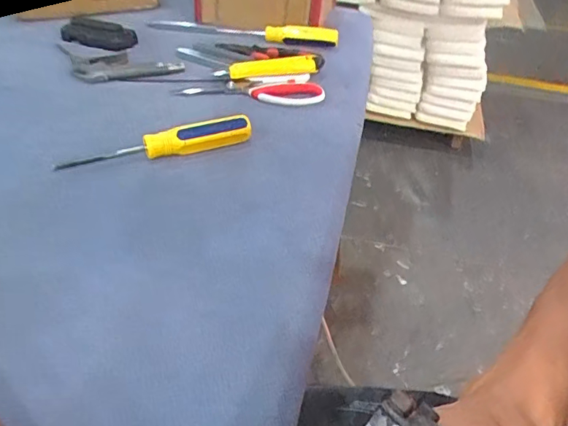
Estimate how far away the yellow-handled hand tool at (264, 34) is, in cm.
72.0
